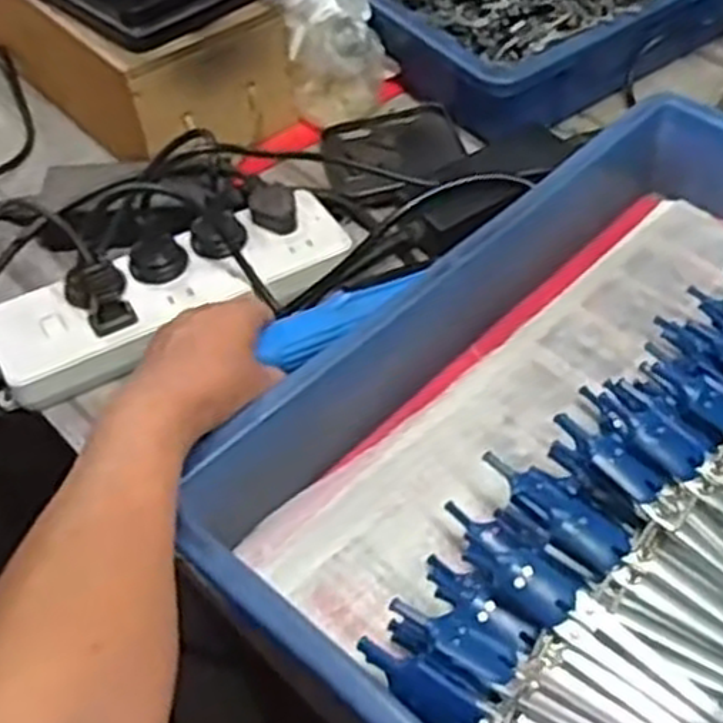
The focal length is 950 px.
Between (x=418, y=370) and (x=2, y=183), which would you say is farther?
(x=2, y=183)

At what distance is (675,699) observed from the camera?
1.335 feet

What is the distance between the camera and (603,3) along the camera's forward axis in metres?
0.701

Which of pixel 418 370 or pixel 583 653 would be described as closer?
pixel 583 653

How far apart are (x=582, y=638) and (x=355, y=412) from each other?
0.206 metres

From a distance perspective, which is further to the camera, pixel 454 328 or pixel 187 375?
pixel 454 328

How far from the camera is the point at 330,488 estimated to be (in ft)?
1.758

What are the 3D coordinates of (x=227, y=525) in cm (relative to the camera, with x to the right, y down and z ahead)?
(-6.9, 8.5, 50.1)

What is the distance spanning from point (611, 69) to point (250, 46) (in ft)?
0.912

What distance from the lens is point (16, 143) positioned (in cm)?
80.5

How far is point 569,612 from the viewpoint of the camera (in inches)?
16.26

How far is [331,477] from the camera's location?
0.542 meters

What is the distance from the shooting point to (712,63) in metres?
0.794

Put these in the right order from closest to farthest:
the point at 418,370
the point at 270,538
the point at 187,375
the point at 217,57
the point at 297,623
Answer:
1. the point at 297,623
2. the point at 187,375
3. the point at 270,538
4. the point at 418,370
5. the point at 217,57

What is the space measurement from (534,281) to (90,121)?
387 mm

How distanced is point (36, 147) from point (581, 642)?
0.602 meters

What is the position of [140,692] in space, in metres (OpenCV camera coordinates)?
(-0.071, 0.108, 0.317)

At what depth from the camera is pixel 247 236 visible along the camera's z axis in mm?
644

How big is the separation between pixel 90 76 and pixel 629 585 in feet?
1.737

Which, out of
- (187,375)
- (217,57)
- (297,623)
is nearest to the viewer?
(297,623)

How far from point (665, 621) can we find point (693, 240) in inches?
11.85

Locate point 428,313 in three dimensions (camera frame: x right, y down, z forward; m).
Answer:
(0.043, -0.030, 0.593)

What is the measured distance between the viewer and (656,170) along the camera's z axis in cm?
65.1
